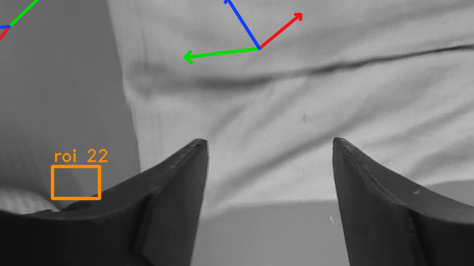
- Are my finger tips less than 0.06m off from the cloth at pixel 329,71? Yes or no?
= No
